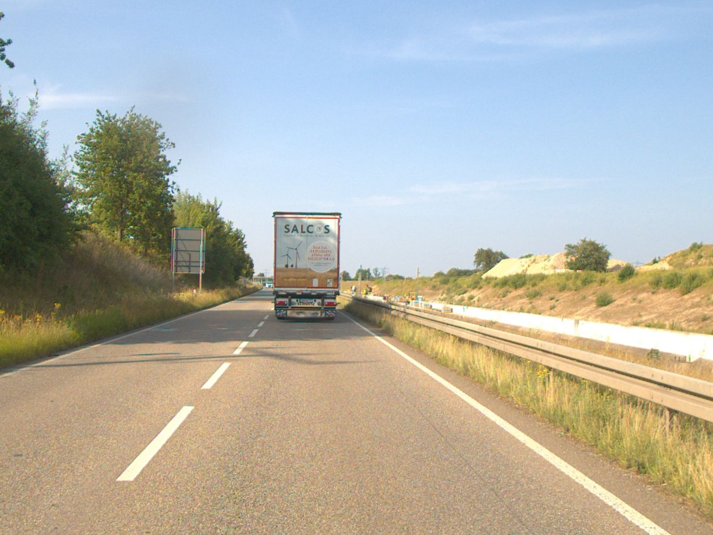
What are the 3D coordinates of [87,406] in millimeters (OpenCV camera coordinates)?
(-3404, 1675, 10980)

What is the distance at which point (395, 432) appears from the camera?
9.16m

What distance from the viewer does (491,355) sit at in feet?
46.5

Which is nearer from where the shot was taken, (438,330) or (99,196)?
(438,330)

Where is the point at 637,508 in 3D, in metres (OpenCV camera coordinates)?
(1.93, 1.57, 6.08)

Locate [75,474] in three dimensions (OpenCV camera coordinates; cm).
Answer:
(-227, 159, 699)

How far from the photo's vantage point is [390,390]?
1274cm

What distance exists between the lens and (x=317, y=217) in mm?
32918

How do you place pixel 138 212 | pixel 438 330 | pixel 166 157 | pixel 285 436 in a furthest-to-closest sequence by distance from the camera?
pixel 166 157 → pixel 138 212 → pixel 438 330 → pixel 285 436

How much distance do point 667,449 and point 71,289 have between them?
98.2 feet

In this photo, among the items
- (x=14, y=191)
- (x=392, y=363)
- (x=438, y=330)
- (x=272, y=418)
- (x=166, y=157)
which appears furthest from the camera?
(x=166, y=157)

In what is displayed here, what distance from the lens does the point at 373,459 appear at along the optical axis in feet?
25.5

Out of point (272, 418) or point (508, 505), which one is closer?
point (508, 505)

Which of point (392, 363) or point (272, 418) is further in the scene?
point (392, 363)

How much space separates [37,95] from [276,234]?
45.2ft

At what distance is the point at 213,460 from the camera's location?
24.7 ft

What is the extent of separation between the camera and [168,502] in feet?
20.4

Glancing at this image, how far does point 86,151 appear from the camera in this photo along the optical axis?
6835 centimetres

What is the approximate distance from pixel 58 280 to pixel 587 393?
28.8 metres

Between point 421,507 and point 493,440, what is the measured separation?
9.04 ft

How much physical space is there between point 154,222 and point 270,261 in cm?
3721

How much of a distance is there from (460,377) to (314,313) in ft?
61.3

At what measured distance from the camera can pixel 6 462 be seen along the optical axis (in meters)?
7.47
